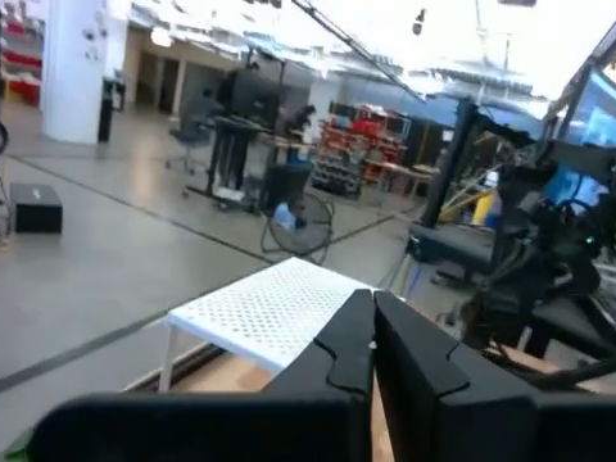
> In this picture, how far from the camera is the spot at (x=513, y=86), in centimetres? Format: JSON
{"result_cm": 418.6}
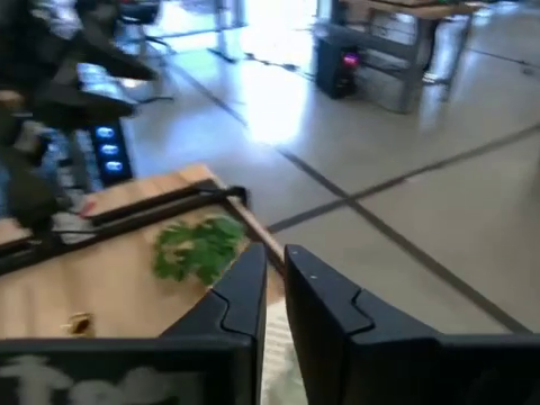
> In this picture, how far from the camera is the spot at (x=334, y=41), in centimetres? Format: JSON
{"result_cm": 338.8}
